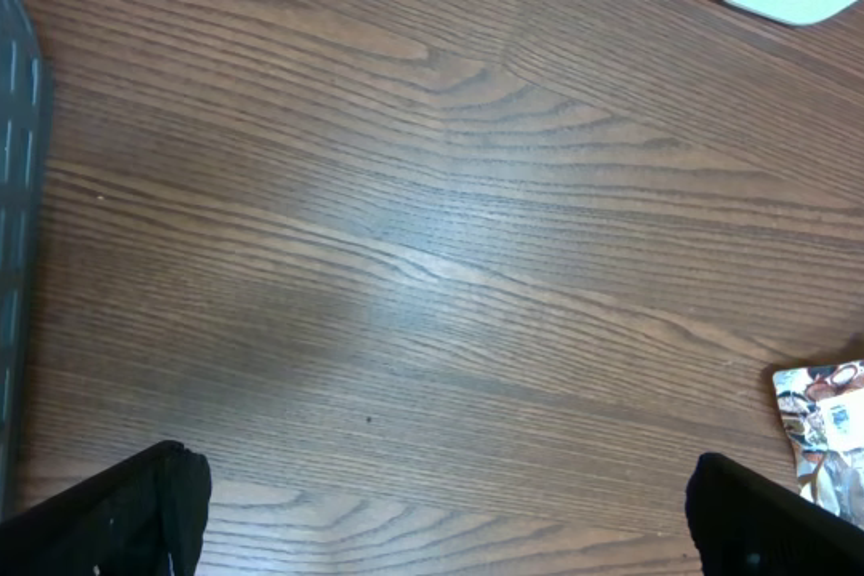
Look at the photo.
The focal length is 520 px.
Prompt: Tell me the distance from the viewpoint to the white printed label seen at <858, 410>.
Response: about 15 inches

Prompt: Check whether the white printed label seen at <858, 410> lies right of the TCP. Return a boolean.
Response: true

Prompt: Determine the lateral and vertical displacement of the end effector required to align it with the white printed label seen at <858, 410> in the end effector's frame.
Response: right: 12 inches; down: 7 inches

